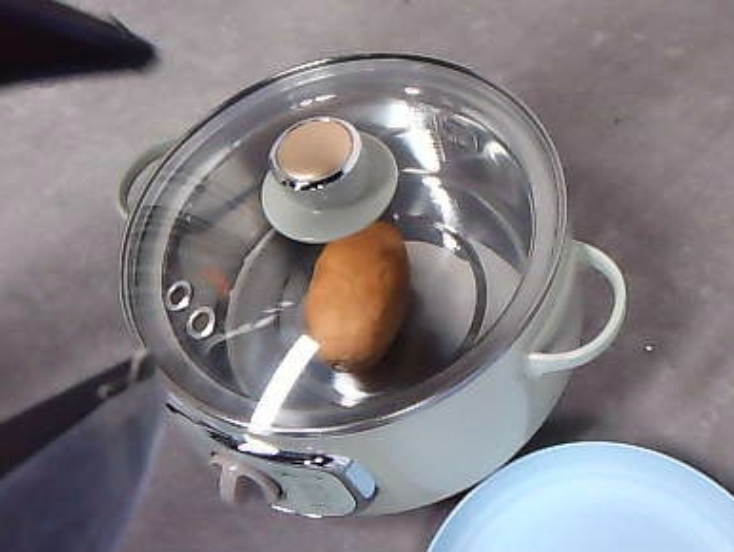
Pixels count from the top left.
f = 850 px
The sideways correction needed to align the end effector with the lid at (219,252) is 14.8 centimeters to the left.
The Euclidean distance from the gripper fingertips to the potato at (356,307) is 33.3 centimeters.
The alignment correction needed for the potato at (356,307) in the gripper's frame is 5.8 centimeters to the left and 14.3 centimeters down.
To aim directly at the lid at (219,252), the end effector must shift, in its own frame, down.
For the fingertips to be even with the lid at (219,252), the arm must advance 35.9 centimeters.
